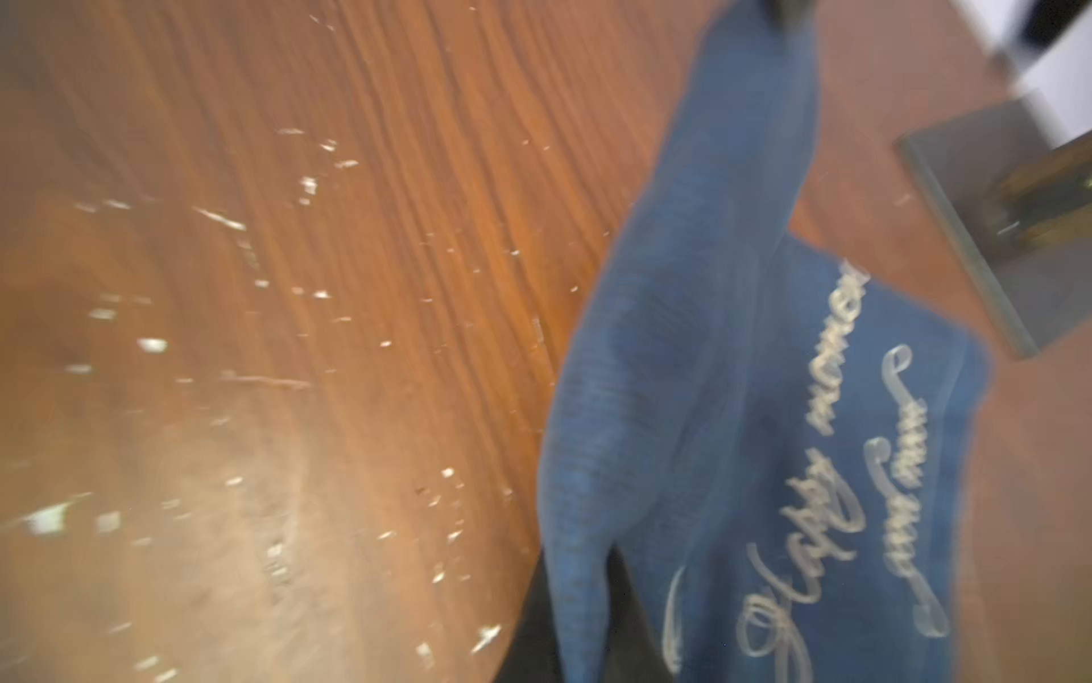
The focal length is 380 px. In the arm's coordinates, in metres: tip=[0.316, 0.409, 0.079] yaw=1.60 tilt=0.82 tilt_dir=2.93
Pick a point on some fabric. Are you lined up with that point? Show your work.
Fabric: pixel (768, 399)
Spot straight below the gripper: (553, 559)
Error right in the image ≈ 0.116 m
Error up in the image ≈ 0.053 m
Image right, in the arm's axes = (cos(yaw), sin(yaw)) = (cos(1.60), sin(1.60)) = (-0.029, 1.000)
Image up, in the arm's axes = (-sin(yaw), cos(yaw)) = (-1.000, -0.029)
Move = error right × image right + error up × image up = 0.116 × (-0.029, 1.000) + 0.053 × (-1.000, -0.029) = (-0.056, 0.114) m
Target = tip + move = (0.316, 0.409) + (-0.056, 0.114) = (0.260, 0.523) m
Length of the move = √((-0.056)² + 0.114²) = 0.127 m
Lined up (within 0.02 m)? 0.127 ≥ 0.02, so no
